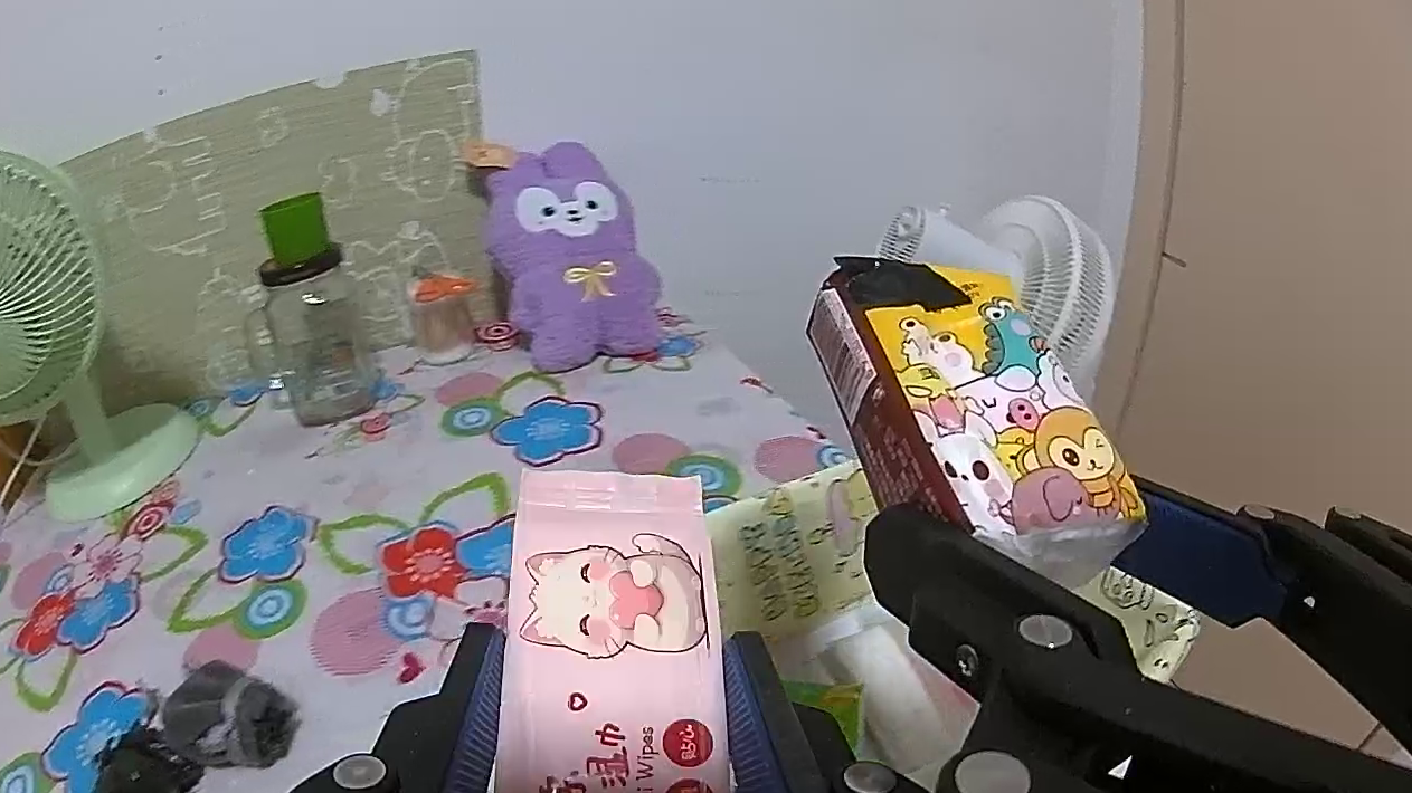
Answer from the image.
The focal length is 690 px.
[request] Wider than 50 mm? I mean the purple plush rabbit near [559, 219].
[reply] Yes
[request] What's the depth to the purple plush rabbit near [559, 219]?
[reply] Its depth is about 562 mm.
